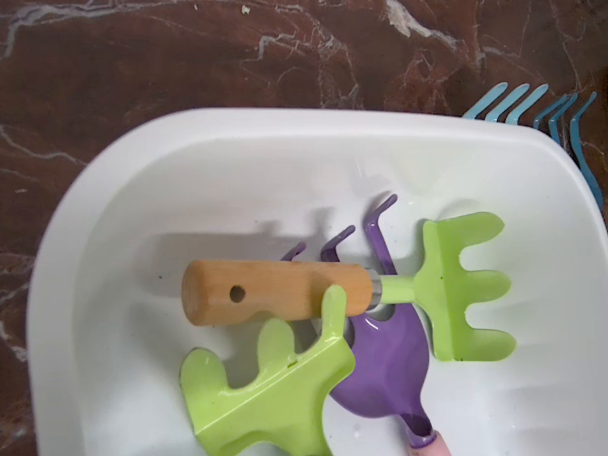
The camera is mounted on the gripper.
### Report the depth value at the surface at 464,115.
Estimated at 11.6 inches.

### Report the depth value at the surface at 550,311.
Estimated at 9.0 inches.

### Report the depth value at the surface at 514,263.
Estimated at 9.3 inches.

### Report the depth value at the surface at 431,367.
Estimated at 9.0 inches.

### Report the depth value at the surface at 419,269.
Estimated at 9.2 inches.

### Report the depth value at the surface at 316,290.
Estimated at 6.8 inches.

